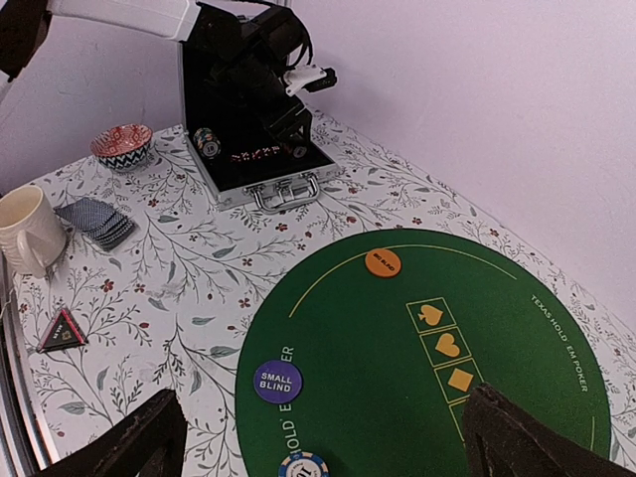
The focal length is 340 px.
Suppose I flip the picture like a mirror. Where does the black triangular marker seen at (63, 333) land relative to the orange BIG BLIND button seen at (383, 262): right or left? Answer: right
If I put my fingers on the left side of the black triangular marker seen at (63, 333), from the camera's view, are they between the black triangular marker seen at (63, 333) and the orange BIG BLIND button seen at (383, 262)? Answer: no
